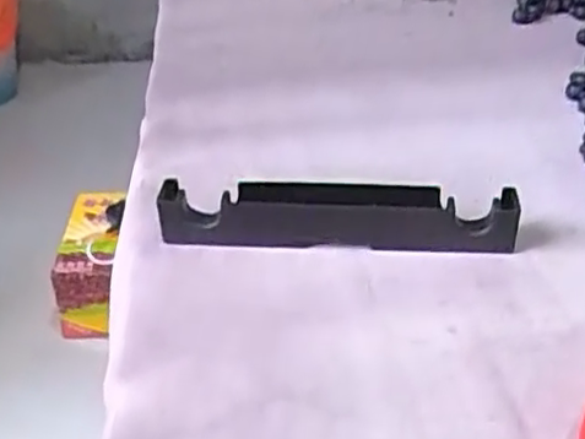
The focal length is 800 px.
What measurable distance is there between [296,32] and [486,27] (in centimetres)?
17.9

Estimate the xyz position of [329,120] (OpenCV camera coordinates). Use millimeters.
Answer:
(27, -73, 594)

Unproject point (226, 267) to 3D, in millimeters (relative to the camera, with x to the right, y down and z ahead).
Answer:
(-37, 27, 449)

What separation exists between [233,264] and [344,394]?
122mm

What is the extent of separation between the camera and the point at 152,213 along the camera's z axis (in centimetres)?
48.4

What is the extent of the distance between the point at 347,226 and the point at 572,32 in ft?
1.265

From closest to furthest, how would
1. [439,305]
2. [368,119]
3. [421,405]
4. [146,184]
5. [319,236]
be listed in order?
1. [421,405]
2. [439,305]
3. [319,236]
4. [146,184]
5. [368,119]

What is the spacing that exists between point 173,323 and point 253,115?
22.2 cm

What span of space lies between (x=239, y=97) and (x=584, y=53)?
29.7 cm

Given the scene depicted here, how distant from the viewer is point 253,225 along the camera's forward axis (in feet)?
1.475

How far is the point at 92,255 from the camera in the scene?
1138mm

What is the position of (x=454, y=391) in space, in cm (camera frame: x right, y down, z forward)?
(7.2, 7.7, 35.4)

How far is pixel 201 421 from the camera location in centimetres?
34.6

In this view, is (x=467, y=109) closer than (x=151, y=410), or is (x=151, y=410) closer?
(x=151, y=410)

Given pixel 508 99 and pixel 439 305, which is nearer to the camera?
pixel 439 305

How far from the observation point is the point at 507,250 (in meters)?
0.444

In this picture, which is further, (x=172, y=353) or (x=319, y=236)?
(x=319, y=236)

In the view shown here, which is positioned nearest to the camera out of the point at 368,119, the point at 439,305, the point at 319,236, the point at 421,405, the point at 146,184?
the point at 421,405

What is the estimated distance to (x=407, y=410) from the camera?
34.8cm

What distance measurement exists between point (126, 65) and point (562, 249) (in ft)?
5.477

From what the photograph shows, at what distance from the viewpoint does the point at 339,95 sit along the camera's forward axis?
23.66 inches

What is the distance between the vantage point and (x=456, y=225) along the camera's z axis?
44.0cm

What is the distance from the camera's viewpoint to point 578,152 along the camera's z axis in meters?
0.531
